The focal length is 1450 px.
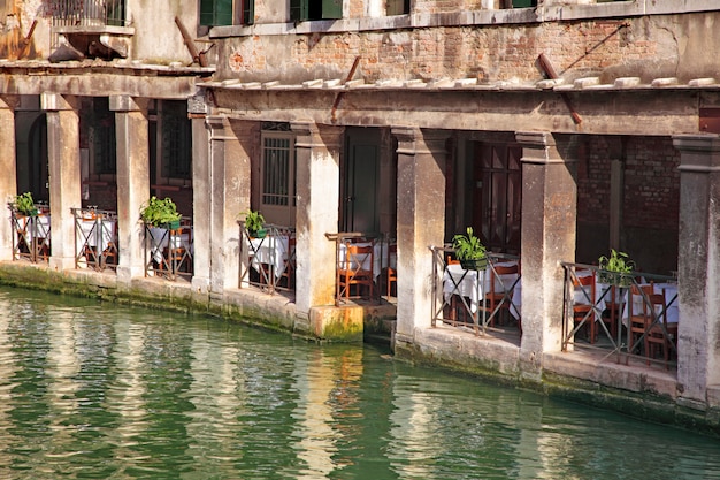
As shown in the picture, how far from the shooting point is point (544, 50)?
1584 cm

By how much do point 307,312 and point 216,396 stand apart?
3.40 metres

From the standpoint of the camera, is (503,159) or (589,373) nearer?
(589,373)

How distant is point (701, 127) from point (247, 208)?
8462mm

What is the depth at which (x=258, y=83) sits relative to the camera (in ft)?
65.1

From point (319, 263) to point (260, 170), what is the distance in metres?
6.36

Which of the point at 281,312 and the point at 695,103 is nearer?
the point at 695,103

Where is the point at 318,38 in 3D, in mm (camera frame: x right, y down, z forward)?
(-549, -2633, 18953)

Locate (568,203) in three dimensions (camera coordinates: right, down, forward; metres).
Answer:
(2.29, -0.40, 15.89)

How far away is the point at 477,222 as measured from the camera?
21266 mm

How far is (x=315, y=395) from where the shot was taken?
53.1 ft

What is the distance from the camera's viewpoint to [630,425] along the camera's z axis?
14.6 metres

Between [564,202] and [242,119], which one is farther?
[242,119]

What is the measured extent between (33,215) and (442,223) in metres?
8.91

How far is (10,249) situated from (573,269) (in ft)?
38.8

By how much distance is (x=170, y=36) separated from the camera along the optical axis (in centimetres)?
2150

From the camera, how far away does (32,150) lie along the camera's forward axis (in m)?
30.0

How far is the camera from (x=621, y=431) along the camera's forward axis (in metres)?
14.4

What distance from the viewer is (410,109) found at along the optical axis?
57.2 ft

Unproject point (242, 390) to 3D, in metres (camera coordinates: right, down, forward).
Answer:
(-1.33, 1.70, 16.34)

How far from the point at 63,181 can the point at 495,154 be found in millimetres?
7111
